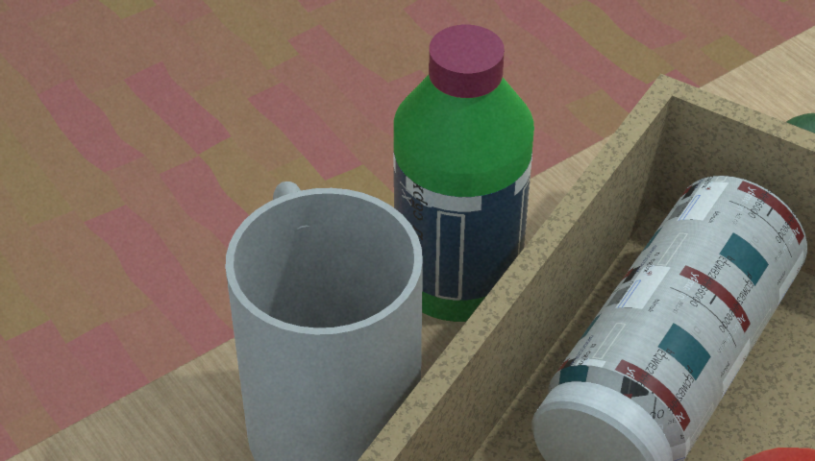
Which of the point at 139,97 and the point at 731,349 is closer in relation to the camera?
the point at 731,349

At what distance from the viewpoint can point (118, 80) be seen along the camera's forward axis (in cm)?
170.9

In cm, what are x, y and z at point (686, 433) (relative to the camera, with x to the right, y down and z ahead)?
(10.8, 7.9, 58.7)

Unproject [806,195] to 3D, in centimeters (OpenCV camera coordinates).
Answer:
(17.6, -1.5, 66.9)

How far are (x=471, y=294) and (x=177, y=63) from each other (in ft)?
3.67

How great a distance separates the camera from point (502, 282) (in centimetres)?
60.0

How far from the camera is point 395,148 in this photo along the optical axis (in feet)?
2.08

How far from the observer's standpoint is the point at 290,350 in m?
0.55

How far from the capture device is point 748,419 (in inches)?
25.31

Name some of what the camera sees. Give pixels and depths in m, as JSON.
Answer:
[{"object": "bottle", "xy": [463, 170], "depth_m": 0.614}, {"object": "mug", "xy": [318, 285], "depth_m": 0.628}]

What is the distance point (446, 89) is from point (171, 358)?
0.89 meters

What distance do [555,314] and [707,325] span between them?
0.07m

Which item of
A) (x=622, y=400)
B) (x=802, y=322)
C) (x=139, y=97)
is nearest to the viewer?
(x=622, y=400)

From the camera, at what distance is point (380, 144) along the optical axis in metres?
1.64

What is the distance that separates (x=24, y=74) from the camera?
5.629 ft

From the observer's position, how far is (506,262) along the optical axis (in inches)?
26.21

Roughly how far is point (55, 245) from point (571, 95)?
58.5 centimetres

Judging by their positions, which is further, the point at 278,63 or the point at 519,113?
the point at 278,63
